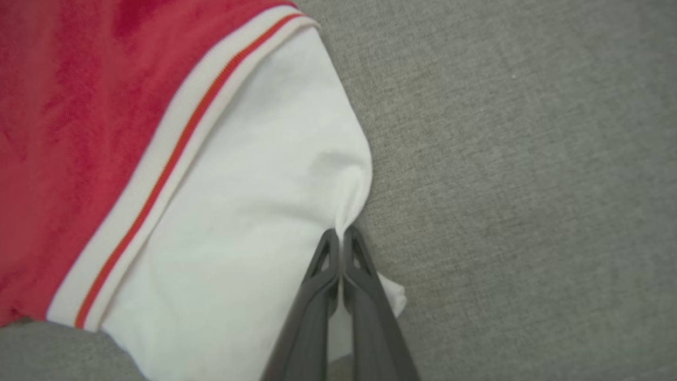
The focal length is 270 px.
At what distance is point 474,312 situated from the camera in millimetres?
88

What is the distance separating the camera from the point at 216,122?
0.308ft

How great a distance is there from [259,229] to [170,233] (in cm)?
3.3

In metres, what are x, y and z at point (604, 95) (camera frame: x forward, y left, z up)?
(0.088, -0.092, 0.033)

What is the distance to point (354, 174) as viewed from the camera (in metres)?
0.091

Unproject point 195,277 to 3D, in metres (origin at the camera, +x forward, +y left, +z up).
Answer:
(0.088, 0.048, -0.029)

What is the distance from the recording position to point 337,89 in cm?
9.6

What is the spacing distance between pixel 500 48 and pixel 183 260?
0.134 m

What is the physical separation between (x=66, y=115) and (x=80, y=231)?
0.152 ft

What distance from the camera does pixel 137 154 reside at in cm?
9.4

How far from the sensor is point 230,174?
92 mm

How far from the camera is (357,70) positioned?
9.9cm

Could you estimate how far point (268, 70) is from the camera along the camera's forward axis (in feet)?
0.300

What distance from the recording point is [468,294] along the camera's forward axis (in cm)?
8.9

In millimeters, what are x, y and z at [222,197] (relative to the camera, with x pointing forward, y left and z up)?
(90, 39, -2)

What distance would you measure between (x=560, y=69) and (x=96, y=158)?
172mm

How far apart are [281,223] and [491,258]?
71mm
